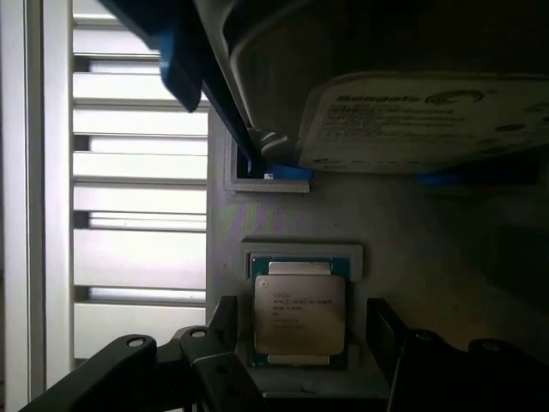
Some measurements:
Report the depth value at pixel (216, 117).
~16.7 centimeters
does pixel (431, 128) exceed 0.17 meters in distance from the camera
no
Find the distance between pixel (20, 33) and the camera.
~17.0 centimeters
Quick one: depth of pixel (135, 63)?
~17.2 centimeters
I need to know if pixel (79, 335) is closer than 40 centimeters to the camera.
yes
